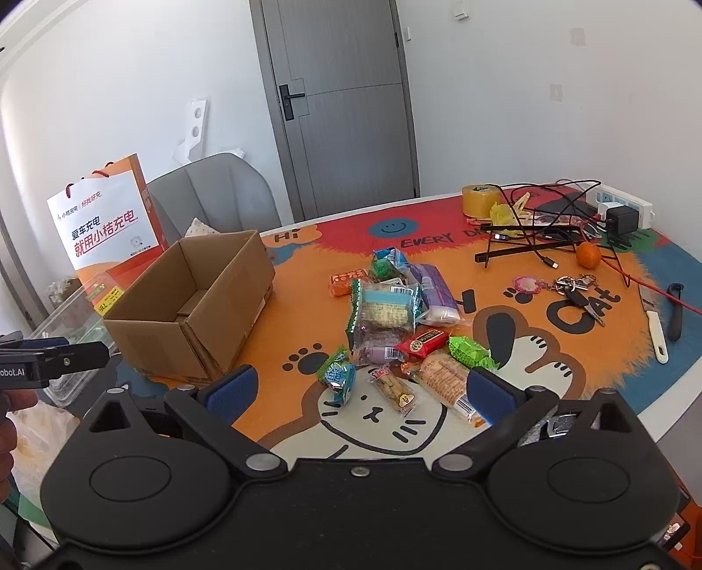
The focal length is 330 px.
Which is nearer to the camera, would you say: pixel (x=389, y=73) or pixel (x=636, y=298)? Pixel (x=636, y=298).
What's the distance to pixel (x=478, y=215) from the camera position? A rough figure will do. Approx. 0.6 metres.
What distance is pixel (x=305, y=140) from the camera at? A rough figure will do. Approx. 1.9 metres.
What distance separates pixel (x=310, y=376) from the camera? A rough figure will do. Approx. 0.3 metres.
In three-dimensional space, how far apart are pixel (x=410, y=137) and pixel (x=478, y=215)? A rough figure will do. Approx. 1.6 metres.
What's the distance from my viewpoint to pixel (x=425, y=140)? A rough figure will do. Approx. 1.8 metres.
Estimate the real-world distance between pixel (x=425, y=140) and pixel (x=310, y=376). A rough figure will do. Approx. 1.8 metres.
